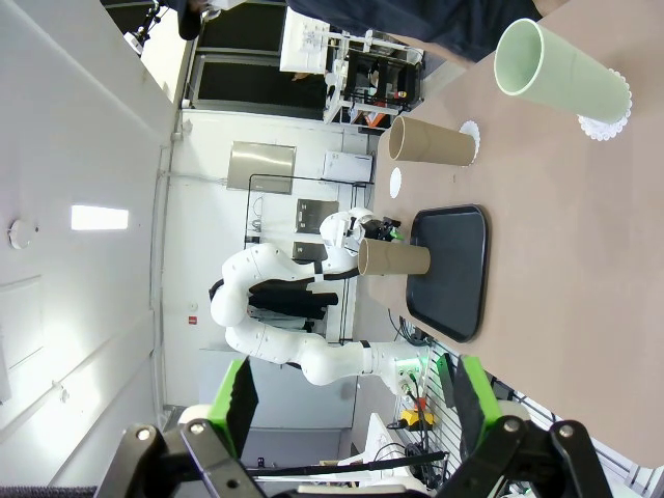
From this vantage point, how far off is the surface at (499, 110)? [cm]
59.2 centimeters
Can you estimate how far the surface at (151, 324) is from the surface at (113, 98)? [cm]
283.7 centimeters
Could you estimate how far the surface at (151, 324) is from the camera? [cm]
430.8 centimeters
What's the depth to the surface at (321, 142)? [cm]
464.7 centimeters
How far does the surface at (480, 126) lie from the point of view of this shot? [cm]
65.8 centimeters
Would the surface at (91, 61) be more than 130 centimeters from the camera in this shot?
Yes
